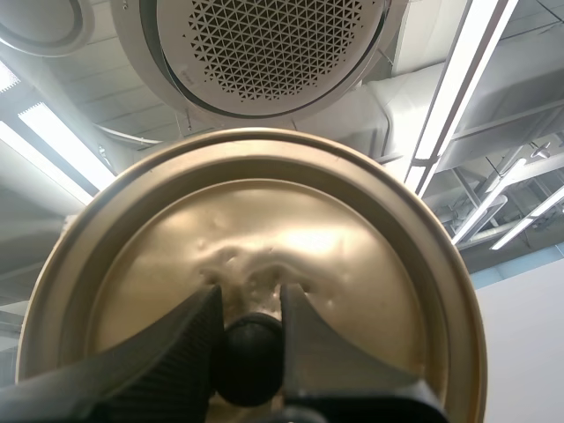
Say which is more distant from the camera: point 523,22 or point 258,340.
point 523,22
What is the depth value of point 36,310?
approx. 13 cm
Do you think point 72,57 or point 179,168 is closer to the camera?
point 179,168
